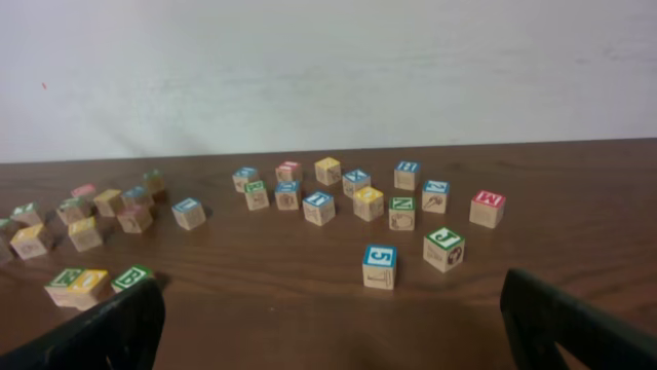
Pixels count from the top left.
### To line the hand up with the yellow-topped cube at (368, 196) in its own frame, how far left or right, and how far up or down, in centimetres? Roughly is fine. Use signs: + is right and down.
(5, 12)

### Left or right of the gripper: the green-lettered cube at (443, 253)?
right

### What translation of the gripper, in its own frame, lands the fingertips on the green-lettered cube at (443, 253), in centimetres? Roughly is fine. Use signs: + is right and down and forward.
(12, 13, 20)

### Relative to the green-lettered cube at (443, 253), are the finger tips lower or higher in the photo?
Lower.

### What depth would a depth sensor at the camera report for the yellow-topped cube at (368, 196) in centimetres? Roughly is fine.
43

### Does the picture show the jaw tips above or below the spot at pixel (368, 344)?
Above.

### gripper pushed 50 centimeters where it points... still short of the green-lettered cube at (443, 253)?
No.

